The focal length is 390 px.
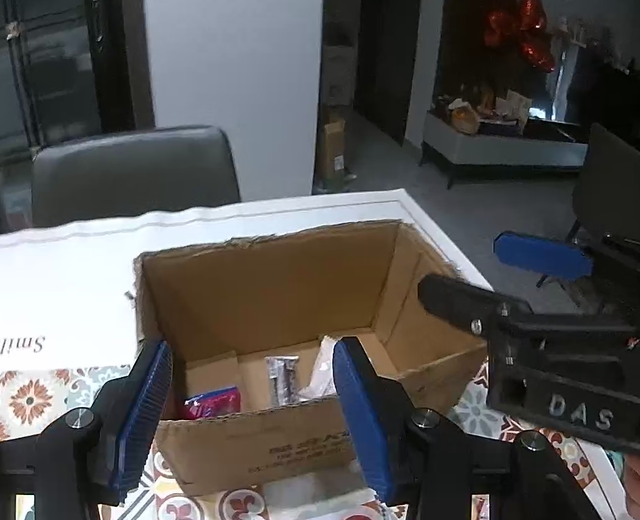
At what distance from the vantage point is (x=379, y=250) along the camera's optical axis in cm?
35.4

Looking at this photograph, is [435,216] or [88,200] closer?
[88,200]

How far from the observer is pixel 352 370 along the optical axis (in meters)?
0.108

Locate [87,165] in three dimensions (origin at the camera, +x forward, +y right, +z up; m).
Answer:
(0.552, -0.391, 0.163)

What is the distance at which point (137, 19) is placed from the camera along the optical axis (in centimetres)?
93.6

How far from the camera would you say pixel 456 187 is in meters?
2.403

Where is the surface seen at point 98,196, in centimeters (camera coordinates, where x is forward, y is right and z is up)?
(56.8, -37.3, 10.7)

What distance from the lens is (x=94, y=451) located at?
0.220ft

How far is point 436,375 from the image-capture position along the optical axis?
0.232 metres

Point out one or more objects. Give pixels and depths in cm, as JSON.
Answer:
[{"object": "red-pink packet", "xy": [210, 401], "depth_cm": 30.1}]

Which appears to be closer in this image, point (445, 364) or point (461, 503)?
point (461, 503)

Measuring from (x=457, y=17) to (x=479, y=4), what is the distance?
20.5 cm

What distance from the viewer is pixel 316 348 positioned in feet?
1.312

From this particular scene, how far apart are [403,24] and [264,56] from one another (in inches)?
72.09

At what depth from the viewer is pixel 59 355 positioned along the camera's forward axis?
349 millimetres

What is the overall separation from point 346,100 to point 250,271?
352.6 centimetres

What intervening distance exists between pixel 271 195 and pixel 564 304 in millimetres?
1496
